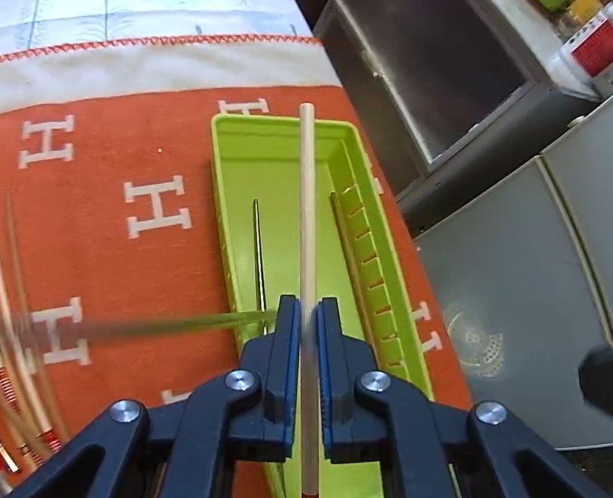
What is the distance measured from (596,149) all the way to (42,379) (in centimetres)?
69.4

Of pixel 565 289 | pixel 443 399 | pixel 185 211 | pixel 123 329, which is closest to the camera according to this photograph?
pixel 123 329

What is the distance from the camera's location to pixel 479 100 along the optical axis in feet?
1.928

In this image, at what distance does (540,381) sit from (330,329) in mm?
685

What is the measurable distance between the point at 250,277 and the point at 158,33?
0.261m

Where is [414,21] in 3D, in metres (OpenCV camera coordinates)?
(0.229, -0.469, 0.658)

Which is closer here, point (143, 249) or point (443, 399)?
point (143, 249)

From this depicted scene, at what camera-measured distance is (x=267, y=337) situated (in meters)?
0.102

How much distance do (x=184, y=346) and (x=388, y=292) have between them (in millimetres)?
145

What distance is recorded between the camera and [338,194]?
1.021ft

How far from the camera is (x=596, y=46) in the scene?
0.447 metres

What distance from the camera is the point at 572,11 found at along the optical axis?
527 mm

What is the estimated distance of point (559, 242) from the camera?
51.8 cm

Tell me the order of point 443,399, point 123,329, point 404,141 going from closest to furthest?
point 123,329, point 443,399, point 404,141

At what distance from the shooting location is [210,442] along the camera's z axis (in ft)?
0.215

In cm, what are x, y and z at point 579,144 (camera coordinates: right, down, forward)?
(42.8, -15.0, 45.7)

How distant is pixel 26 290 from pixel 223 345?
0.140m

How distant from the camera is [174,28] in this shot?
1.053 ft

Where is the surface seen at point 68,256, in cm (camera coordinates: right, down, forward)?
(-16.0, 0.9, 21.7)

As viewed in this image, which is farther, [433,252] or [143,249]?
[433,252]

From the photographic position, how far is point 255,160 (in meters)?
0.294

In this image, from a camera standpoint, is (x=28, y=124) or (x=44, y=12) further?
(x=44, y=12)
